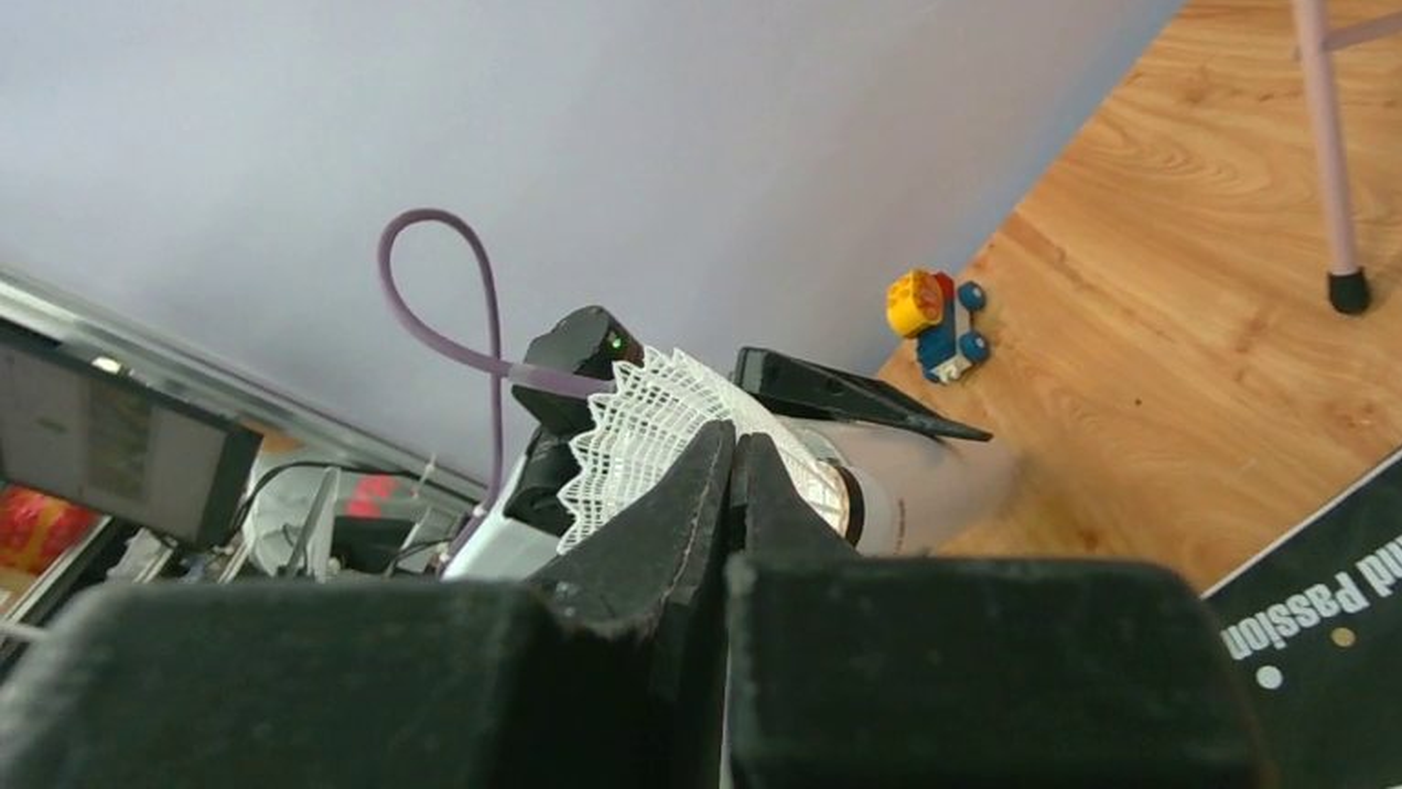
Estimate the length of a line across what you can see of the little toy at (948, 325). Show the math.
True size: about 10.0 cm
Opposite edges: (912, 271), (974, 364)
Size in pixels = sqrt((974 - 912)^2 + (364 - 271)^2) = 112 px
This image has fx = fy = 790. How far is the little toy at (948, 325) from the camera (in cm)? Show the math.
Depth = focal length * true size / size in pixels = 790 * 10.0 / 112 = 70.5 cm
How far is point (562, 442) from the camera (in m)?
0.458
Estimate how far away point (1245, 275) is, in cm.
52.7
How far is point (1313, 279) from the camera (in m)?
0.486
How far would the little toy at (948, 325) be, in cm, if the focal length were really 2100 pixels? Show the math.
Depth = focal length * true size / size in pixels = 2100 * 10.0 / 112 = 187.5 cm
